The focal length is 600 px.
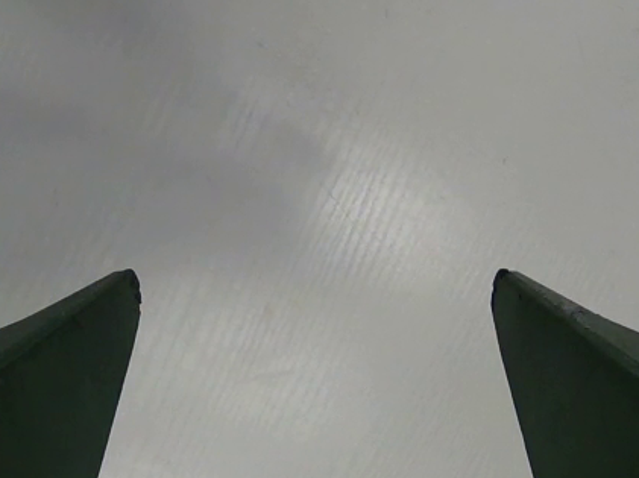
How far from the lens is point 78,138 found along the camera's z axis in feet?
0.679

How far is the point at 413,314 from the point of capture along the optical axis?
25.5cm

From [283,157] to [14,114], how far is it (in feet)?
0.308

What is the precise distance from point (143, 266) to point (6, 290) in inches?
1.91

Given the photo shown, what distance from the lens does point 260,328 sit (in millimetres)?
241

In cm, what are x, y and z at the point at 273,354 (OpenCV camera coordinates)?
(-1.9, 4.7, 24.6)

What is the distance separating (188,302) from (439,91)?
0.419ft

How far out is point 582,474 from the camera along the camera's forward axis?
0.101 m

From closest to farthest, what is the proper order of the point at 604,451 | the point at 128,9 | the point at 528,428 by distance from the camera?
1. the point at 604,451
2. the point at 528,428
3. the point at 128,9

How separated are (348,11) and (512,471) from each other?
0.734ft

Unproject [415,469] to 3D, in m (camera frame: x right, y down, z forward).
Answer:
(0.044, 0.106, 0.276)

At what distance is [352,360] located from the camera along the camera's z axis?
0.835 ft

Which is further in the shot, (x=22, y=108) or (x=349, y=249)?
(x=349, y=249)

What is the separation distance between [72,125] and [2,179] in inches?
1.20

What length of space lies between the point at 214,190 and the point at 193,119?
0.027 m

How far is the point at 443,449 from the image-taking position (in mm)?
277

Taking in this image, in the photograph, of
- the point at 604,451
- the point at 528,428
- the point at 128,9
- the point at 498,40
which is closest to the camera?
the point at 604,451

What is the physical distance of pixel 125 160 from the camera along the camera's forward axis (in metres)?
0.212

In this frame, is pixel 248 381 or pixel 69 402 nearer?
pixel 69 402

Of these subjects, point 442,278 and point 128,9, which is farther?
point 442,278

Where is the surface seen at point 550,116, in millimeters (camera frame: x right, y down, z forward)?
(96, -51, 247)

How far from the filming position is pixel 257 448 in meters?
0.255

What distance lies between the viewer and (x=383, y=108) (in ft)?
0.753
